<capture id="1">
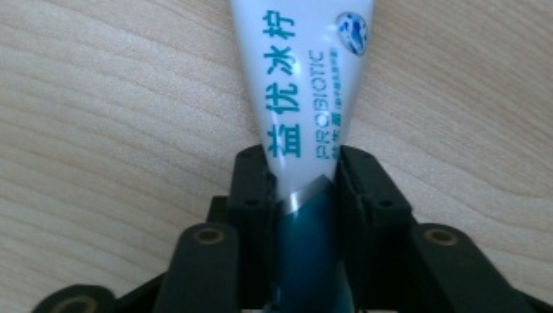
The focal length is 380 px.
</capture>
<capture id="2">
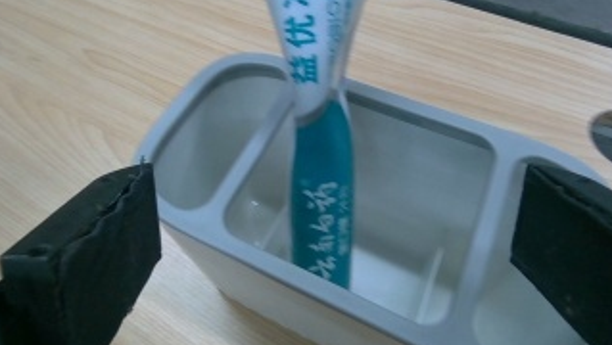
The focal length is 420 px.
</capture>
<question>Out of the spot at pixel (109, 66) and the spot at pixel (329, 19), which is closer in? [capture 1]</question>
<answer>the spot at pixel (329, 19)</answer>
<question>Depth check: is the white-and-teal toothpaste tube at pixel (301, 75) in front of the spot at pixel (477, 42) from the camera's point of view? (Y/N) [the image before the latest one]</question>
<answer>Y</answer>
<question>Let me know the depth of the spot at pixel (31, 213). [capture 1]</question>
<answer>approximately 113 millimeters</answer>
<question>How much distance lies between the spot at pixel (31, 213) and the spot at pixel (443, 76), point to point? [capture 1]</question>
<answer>approximately 137 millimeters</answer>
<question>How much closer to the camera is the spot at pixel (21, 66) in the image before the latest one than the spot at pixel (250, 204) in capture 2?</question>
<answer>46 millimeters</answer>
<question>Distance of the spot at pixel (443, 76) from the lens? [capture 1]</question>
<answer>approximately 123 millimeters</answer>
